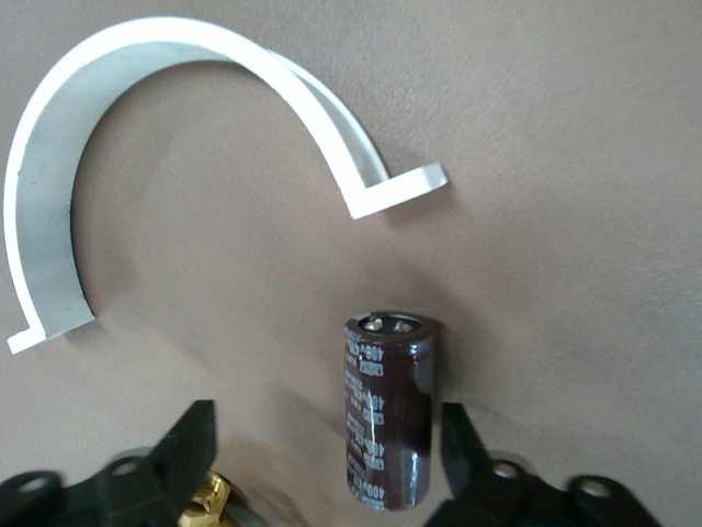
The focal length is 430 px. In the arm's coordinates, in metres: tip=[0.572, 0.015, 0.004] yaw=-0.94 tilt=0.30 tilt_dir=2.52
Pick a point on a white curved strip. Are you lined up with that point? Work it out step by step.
White curved strip: pixel (166, 62)
Going straight down, the gripper lands at: (335, 416)
Gap right in the image ≈ -0.060 m
Gap up in the image ≈ 0.139 m
Image right, in the arm's axes = (cos(yaw), sin(yaw)) = (cos(-0.94), sin(-0.94)) = (0.590, -0.808)
Image up, in the arm's axes = (-sin(yaw), cos(yaw)) = (0.808, 0.590)
Move = gap right × image right + gap up × image up = -0.060 × (0.590, -0.808) + 0.139 × (0.808, 0.590) = (0.077, 0.130) m
Goal = tip + move = (0.572, 0.015) + (0.077, 0.130) = (0.649, 0.145) m
Distance to move = √(0.077² + 0.130²) = 0.151 m
Lined up (within 0.02 m)? 0.151 ≥ 0.02, so no
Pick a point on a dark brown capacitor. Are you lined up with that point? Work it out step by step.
Dark brown capacitor: pixel (389, 412)
Going straight down, the gripper lands at: (335, 416)
Gap right in the image ≈ 0.030 m
Gap up in the image ≈ 0.022 m
Image right, in the arm's axes = (cos(yaw), sin(yaw)) = (cos(-0.94), sin(-0.94)) = (0.590, -0.808)
Image up, in the arm's axes = (-sin(yaw), cos(yaw)) = (0.808, 0.590)
Move = gap right × image right + gap up × image up = 0.030 × (0.590, -0.808) + 0.022 × (0.808, 0.590) = (0.035, -0.011) m
Goal = tip + move = (0.572, 0.015) + (0.035, -0.011) = (0.607, 0.004) m
Distance to move = √(0.035² + (-0.011)²) = 0.037 m
Lined up (within 0.02 m)? 0.037 ≥ 0.02, so no
